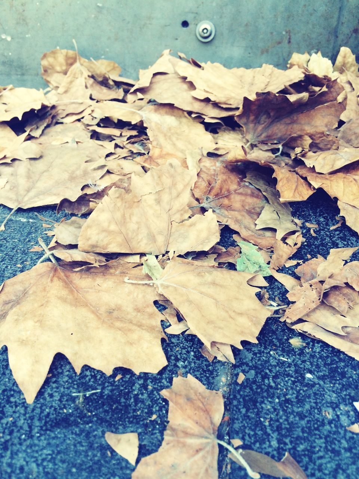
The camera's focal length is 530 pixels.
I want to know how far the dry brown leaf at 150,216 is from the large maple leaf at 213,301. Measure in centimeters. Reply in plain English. Around 12.8 centimeters, point to point.
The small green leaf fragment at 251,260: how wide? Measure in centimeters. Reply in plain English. The small green leaf fragment at 251,260: about 3.2 centimeters.
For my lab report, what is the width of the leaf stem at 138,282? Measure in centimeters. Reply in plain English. It's about 0.3 centimeters across.
